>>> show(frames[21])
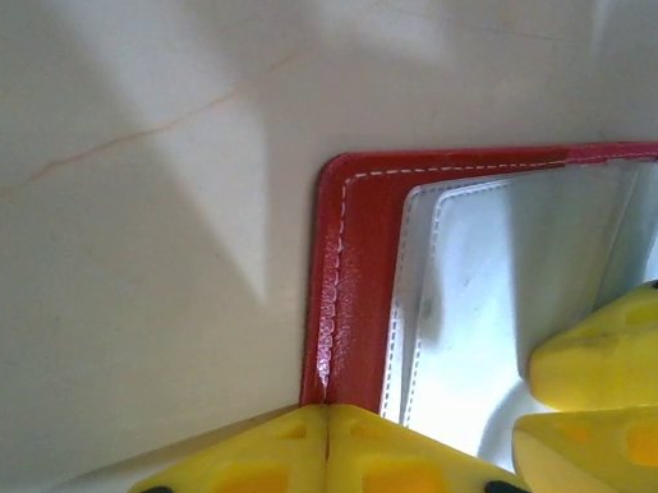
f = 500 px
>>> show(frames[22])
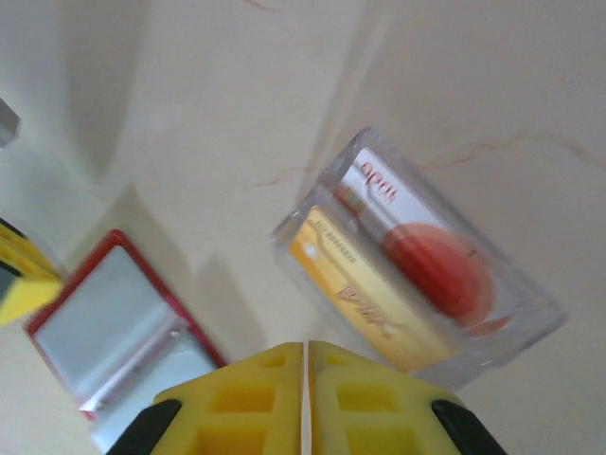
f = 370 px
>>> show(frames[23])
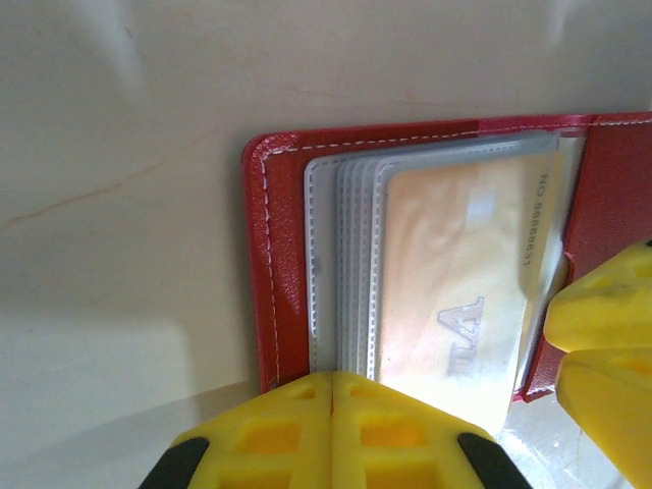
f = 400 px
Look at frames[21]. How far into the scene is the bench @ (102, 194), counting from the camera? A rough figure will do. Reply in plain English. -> Approximately 61 mm.
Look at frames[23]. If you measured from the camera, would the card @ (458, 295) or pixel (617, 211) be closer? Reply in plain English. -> That would be the card @ (458, 295).
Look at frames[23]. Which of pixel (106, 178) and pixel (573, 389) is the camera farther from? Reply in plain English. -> pixel (573, 389)
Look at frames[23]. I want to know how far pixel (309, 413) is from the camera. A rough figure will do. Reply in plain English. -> The camera is 72 mm from pixel (309, 413).
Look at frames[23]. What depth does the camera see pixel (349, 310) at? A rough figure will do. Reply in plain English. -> Its depth is about 85 mm.
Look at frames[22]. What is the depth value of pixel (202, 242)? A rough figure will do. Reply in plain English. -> Somewhere near 234 mm.
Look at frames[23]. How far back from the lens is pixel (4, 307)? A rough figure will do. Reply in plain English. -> It's about 63 mm away.
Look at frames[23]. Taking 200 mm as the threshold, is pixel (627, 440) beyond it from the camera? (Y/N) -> N.
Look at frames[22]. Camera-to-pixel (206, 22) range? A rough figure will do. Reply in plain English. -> It's 242 mm away.
